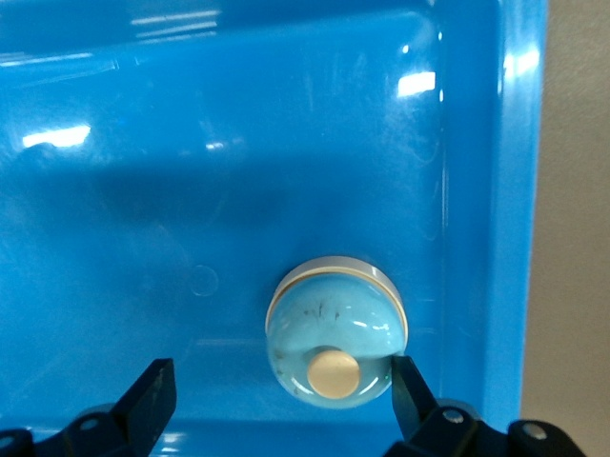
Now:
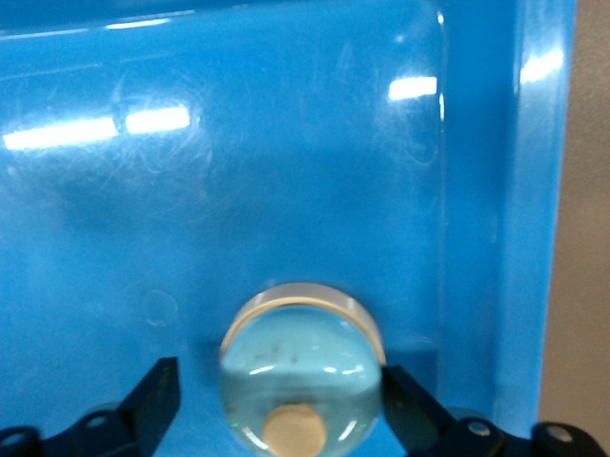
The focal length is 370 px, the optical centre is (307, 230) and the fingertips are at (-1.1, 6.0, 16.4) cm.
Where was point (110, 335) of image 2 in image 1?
[159, 304]
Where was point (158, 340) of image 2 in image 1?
[203, 307]
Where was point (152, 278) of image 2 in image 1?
[194, 255]
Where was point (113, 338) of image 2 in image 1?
[161, 307]
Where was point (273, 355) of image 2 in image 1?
[318, 311]
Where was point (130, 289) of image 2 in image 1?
[174, 265]
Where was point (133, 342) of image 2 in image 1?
[180, 309]
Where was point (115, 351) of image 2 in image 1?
[164, 318]
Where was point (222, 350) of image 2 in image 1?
[270, 311]
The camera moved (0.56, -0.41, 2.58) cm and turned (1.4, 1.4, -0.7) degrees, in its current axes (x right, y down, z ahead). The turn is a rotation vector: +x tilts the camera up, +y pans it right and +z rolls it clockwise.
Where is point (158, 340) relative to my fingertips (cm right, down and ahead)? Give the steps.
Match in image 1: (203, 307)
Lens distortion: small
With the camera's turn undone = (203, 307) rotated by (-1.4, -1.4, 0.7) degrees = (192, 316)
Disparity in x = 192 − 158 = 34 px
Pixels from centre = 192 − 307 = -115 px
Depth = (focal length × move right − pixels from centre × move ahead) / disparity = (370 × 0.56 − (-115) × 2.58) / 34 = (207.2 − (-296.7)) / 34 = 503.9 / 34 = 14.8 cm
Right of the camera = (x − centre x) × depth / focal length = (158 − 307) × 14.8 / 370 = -6.0 cm
Down from the camera = (y − centre y) × depth / focal length = (340 − 230) × 14.8 / 370 = 4.4 cm
From the fingertips = (right, down, depth) − fingertips = (-6.0, 4.4, 14.8) − (-1.1, 6.0, 16.4) = (-4.9, -1.6, -1.6) cm
Between the fingers? maybe
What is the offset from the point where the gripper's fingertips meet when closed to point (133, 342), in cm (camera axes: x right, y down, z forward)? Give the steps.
Match in image 1: (180, 309)
Lens distortion: small
With the camera's turn undone = (180, 309) rotated by (-1.4, -1.4, 0.7) degrees = (168, 318)
Disparity in x = 168 − 133 = 35 px
Pixels from centre = 168 − 307 = -139 px
Depth = (focal length × move right − pixels from centre × move ahead) / disparity = (370 × 0.56 − (-139) × 2.58) / 35 = (207.2 − (-358.62)) / 35 = 565.82 / 35 = 16.2 cm
Right of the camera = (x − centre x) × depth / focal length = (133 − 307) × 16.2 / 370 = -7.6 cm
Down from the camera = (y − centre y) × depth / focal length = (342 − 230) × 16.2 / 370 = 4.9 cm
From the fingertips = (right, down, depth) − fingertips = (-7.6, 4.9, 16.2) − (-1.1, 6.0, 16.4) = (-6.5, -1.1, -0.2) cm
Between the fingers? no
